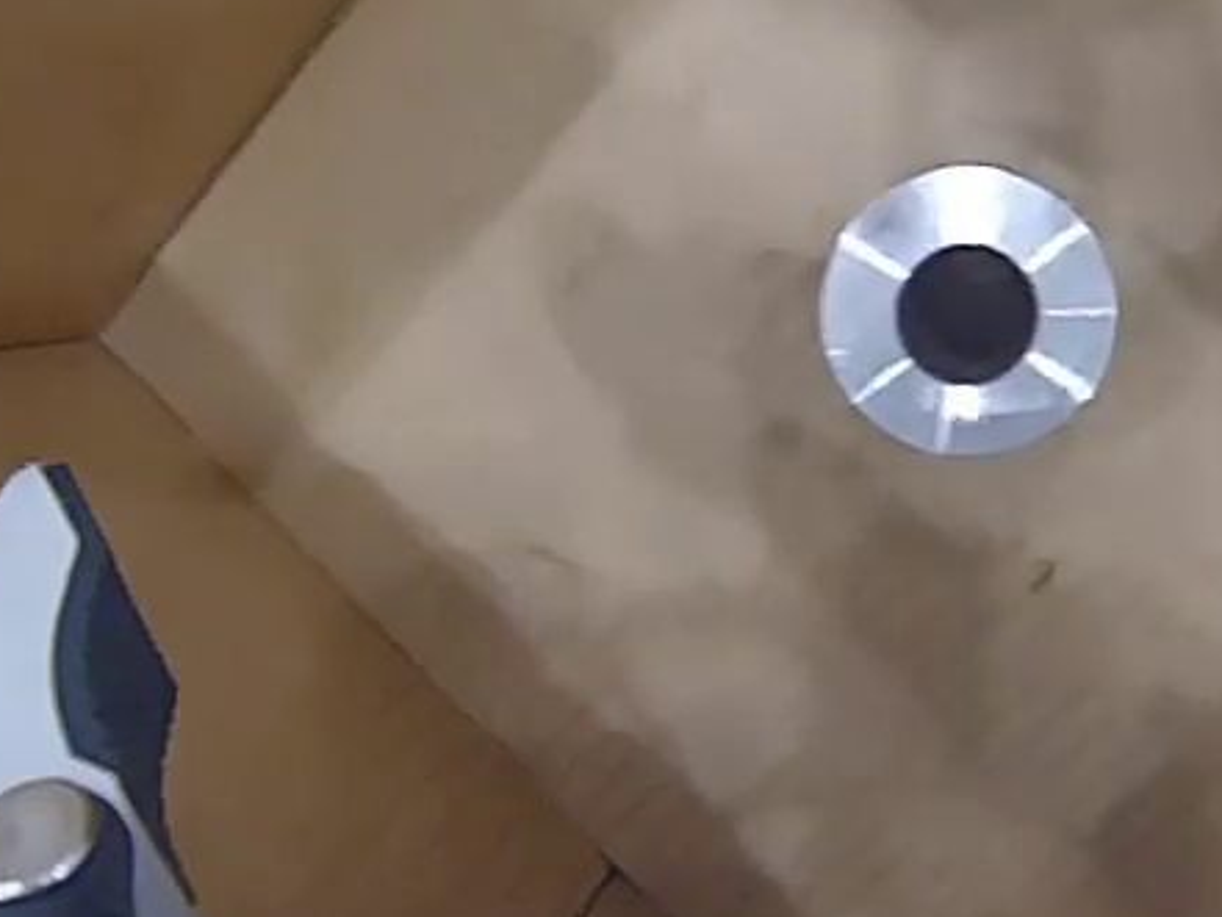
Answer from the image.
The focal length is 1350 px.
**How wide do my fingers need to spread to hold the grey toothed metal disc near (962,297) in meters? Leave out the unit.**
0.038

